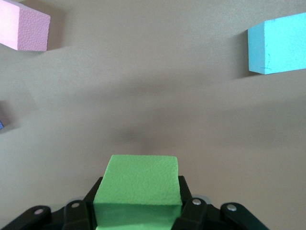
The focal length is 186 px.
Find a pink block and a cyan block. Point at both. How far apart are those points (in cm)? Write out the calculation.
Pink block: at (21, 26), depth: about 26.9 cm
Cyan block: at (279, 43), depth: about 20.4 cm
Difference in the image plane: about 33.8 cm
Depth difference = 26.9 - 20.4 = 6.5 cm
Straight-line distance = sqrt(difference in the image plane^2 + depth difference^2) = sqrt(33.8^2 + 6.5^2) = 34.4 cm
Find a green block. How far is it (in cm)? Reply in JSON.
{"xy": [139, 184], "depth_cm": 12.5}
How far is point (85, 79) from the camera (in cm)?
33.2
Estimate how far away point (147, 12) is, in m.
0.279
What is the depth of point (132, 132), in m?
0.345
